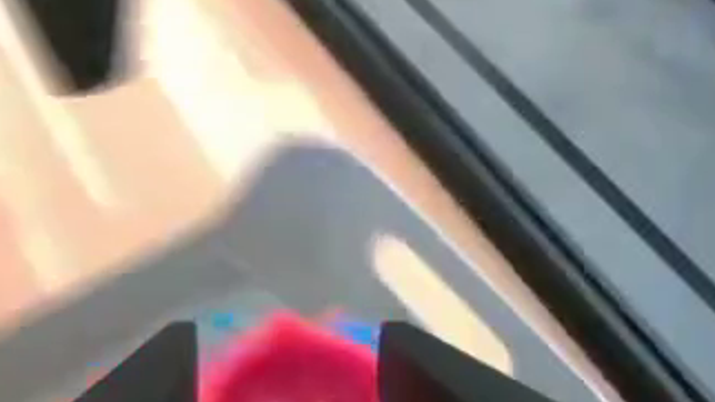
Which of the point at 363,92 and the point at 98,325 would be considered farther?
the point at 363,92

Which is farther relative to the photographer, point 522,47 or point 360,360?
point 522,47

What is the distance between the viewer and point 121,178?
0.293 metres

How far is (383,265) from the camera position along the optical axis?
258 mm

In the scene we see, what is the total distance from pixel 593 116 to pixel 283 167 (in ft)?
6.268

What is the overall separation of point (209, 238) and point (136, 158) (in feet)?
0.270

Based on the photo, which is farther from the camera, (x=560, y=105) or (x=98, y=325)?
(x=560, y=105)

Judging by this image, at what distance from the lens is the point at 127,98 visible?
32.3cm

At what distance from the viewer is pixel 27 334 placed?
19.7 centimetres

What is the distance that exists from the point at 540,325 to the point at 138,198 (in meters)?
0.180

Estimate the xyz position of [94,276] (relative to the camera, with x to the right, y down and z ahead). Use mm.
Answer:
(-99, 28, 260)

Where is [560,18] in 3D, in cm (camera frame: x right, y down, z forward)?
(58.2, -53.3, 229.7)

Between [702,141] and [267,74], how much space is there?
2007mm

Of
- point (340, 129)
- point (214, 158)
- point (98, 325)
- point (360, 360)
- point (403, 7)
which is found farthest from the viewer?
point (403, 7)

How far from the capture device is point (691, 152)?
6.804 feet

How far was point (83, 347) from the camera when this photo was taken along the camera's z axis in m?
0.228

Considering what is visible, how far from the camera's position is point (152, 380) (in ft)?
0.268

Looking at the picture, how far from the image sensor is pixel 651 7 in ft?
8.276

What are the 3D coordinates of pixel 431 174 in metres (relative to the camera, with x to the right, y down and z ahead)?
(0.034, -0.013, 0.364)

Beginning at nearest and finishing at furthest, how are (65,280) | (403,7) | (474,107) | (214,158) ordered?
(65,280)
(214,158)
(474,107)
(403,7)

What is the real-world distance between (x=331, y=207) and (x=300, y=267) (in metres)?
0.034

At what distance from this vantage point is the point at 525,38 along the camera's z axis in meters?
2.178

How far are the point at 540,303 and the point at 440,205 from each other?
0.203ft
